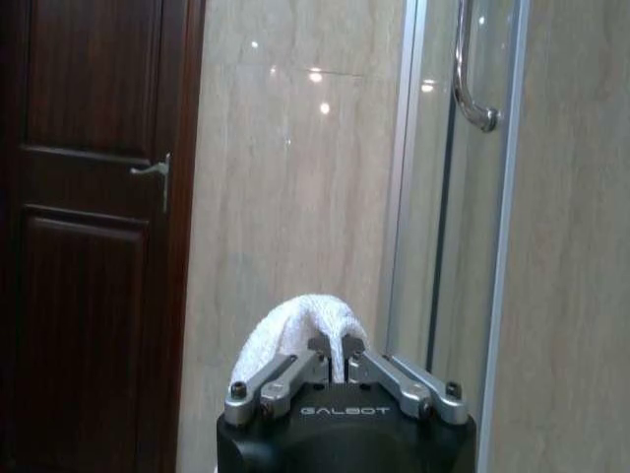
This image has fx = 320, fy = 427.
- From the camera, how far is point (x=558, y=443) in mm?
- roughly 776 mm
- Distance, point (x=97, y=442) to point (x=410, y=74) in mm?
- roughly 1234 mm
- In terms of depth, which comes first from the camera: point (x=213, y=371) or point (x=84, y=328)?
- point (x=213, y=371)
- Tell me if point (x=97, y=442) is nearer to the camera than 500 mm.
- no
